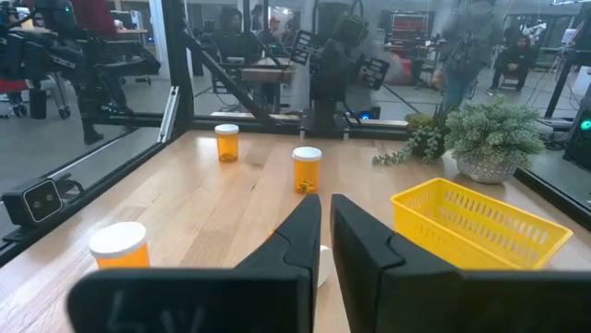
Which word, right or left, makes 'the white cap at <115, 240> is not to the ___ of the gripper' false from the camera's view? left
Suppose the picture is rotated 180 degrees. Which side of the gripper would the white cap at <115, 240> then be on, right or left? right
